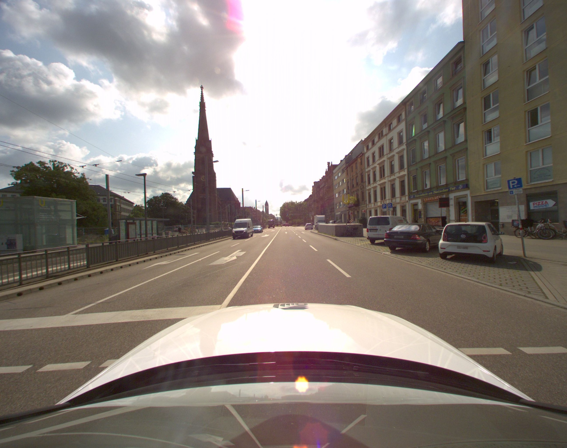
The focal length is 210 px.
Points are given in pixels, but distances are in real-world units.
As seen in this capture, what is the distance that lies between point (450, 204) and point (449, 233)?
1615 centimetres

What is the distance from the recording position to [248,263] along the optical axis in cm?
852

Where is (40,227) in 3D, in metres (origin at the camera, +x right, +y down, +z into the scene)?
(-19.64, 0.39, 16.85)

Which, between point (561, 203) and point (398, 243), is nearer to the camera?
point (398, 243)

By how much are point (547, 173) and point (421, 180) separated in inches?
499

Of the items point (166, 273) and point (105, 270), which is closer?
point (166, 273)

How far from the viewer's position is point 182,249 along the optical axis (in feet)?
51.1

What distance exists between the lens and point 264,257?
10149 mm

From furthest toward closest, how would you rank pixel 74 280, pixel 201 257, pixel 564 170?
pixel 564 170 > pixel 201 257 > pixel 74 280

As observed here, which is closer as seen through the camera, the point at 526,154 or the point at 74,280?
the point at 74,280

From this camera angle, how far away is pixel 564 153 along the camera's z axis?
1244 centimetres

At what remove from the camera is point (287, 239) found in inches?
854

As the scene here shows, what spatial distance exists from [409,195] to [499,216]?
12.2 metres

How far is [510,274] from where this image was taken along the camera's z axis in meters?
5.88

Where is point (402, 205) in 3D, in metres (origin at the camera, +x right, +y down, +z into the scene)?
(16.13, -2.37, 29.83)

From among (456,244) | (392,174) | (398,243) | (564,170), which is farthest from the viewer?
(392,174)

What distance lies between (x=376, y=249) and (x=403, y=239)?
63.5 inches

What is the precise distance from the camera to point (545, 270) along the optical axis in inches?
245

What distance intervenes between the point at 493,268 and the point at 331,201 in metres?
67.4

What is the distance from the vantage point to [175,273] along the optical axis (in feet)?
25.0

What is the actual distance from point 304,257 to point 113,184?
24.5 meters

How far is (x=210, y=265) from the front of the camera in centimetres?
888

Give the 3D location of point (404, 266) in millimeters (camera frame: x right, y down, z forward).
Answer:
(4112, 1501, 7439)
